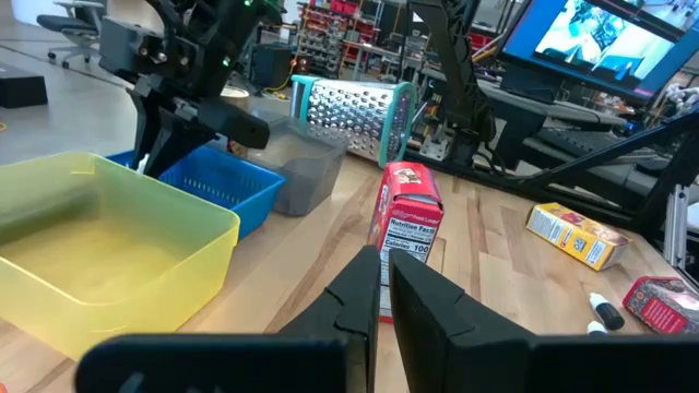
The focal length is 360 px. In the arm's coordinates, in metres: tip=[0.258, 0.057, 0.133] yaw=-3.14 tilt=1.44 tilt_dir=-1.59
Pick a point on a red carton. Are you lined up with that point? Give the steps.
Red carton: at (407, 223)
Where the gripper would land if lowered straight down: below the image
Error right in the image: about 0.047 m
Error up in the image: about 0.148 m
Image right, in the arm's axes = (cos(yaw), sin(yaw)) = (cos(-3.14), sin(-3.14)) = (-1.000, -0.002)
Image up, in the arm's axes = (-sin(yaw), cos(yaw)) = (0.002, -1.000)
Move = error right * image right + error up * image up = 0.047 * (-1.000, -0.002) + 0.148 * (0.002, -1.000) = (-0.047, -0.148) m
Target = tip + move = (0.258, 0.057) + (-0.047, -0.148) = (0.211, -0.091) m
Length of the move = sqrt((-0.047)^2 + (-0.148)^2) = 0.155 m
Lined up (within 0.02 m)? 0.155 >= 0.02, so no
